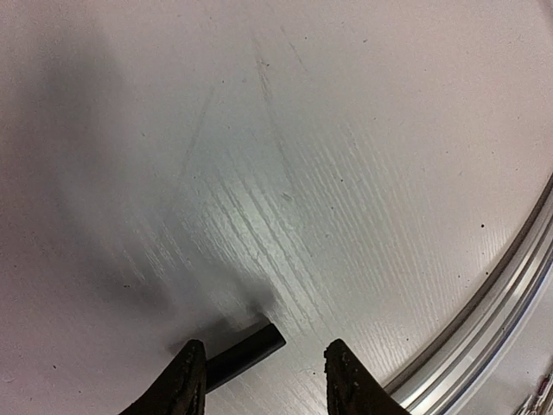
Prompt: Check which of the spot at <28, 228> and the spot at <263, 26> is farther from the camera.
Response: The spot at <263, 26>.

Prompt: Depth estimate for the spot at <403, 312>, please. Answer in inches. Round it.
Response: About 6 in.

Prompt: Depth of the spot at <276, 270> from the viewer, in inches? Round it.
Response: About 5 in.

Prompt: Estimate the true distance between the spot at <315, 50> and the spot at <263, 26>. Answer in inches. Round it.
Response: About 1 in.

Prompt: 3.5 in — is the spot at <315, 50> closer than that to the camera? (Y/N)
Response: N.

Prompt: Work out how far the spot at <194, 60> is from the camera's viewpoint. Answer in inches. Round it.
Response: About 4 in.

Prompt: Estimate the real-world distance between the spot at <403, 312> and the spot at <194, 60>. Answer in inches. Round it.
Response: About 6 in.

